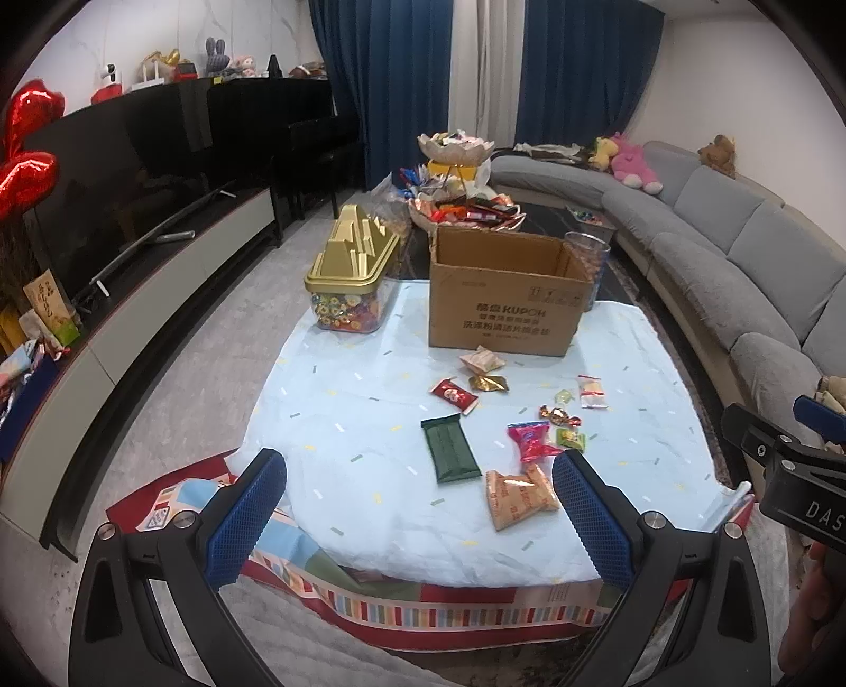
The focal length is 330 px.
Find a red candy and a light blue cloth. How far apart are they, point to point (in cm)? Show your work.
Red candy: pixel (453, 395), depth ≈ 43.5 cm
Light blue cloth: pixel (370, 476), depth ≈ 36.4 cm
Offset across the image ≈ 13.7 cm
Depth offset = 43.5 - 36.4 = 7.1 cm
Distance = √(offset across the image² + depth offset²) = √(13.7² + 7.1²) = 15.4 cm
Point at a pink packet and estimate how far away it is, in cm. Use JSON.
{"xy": [530, 440], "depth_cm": 36.3}
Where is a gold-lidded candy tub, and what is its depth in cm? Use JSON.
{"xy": [352, 275], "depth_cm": 48.2}
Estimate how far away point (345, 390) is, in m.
0.458
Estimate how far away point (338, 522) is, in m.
0.321
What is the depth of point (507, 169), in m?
1.771
